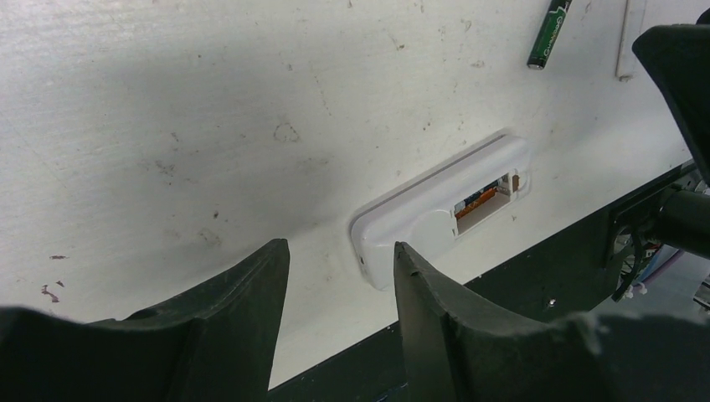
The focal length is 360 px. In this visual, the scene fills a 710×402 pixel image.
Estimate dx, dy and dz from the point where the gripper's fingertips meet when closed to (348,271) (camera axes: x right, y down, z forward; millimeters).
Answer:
(3, 22, 64)

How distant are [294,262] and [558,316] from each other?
1.043 ft

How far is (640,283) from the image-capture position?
0.450 m

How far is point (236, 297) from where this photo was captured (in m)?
0.086

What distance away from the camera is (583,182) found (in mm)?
312

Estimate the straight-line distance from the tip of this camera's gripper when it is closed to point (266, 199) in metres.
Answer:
0.047

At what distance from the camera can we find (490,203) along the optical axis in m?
0.229

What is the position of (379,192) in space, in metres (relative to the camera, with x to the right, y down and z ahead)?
(0.015, -0.008, 0.205)

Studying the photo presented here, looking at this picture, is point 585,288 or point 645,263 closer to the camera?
point 585,288

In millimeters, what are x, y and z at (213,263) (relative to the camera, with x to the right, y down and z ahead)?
(-65, 27, 170)

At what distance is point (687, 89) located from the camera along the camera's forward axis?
0.158m

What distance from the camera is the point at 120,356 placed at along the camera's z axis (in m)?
0.047

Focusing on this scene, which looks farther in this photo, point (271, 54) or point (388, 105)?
point (388, 105)

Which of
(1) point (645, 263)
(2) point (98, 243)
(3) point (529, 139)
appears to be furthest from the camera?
(1) point (645, 263)

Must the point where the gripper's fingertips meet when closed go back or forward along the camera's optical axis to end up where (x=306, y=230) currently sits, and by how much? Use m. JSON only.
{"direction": "forward", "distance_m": 0.040}

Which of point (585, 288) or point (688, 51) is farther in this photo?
point (585, 288)

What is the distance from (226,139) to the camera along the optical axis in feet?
0.508

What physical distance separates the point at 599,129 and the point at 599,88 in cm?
3.6

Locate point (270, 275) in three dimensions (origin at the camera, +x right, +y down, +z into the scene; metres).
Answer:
(-0.026, 0.022, 0.115)

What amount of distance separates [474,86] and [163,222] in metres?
0.181

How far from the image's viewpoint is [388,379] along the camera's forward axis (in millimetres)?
267

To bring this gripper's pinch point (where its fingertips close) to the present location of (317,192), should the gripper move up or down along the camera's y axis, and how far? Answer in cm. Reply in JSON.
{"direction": "up", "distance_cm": 2.4}

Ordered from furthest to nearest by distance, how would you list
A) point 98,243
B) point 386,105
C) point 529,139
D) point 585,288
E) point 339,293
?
point 585,288, point 529,139, point 339,293, point 386,105, point 98,243

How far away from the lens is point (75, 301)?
0.481ft

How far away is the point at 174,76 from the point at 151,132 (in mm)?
23

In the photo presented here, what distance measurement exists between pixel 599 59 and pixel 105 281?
339mm

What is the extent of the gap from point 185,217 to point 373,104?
105mm
